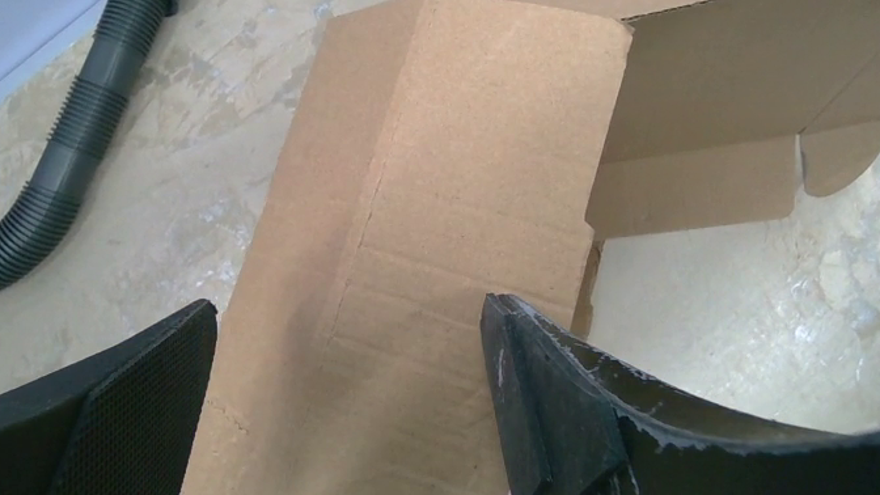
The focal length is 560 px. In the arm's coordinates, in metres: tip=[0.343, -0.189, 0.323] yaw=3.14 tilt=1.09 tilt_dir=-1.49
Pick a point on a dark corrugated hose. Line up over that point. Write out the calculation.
Dark corrugated hose: pixel (71, 168)
Where the gripper would land: (375, 312)
Gap right in the picture ≈ -0.293 m
Gap up in the picture ≈ 0.133 m
Picture right, in the arm's axes = (cos(yaw), sin(yaw)) = (cos(3.14), sin(3.14)) = (-1.000, 0.002)
Picture up, in the arm's axes = (-sin(yaw), cos(yaw)) = (-0.002, -1.000)
Move = gap right · picture right + gap up · picture up = -0.293 · (-1.000, 0.002) + 0.133 · (-0.002, -1.000) = (0.293, -0.134) m
Goal = tip + move = (0.343, -0.189) + (0.293, -0.134) = (0.636, -0.323) m
Length of the move = √(0.293² + (-0.134)²) = 0.322 m
Lined up to begin with (within 0.02 m)? 0.322 ≥ 0.02, so no
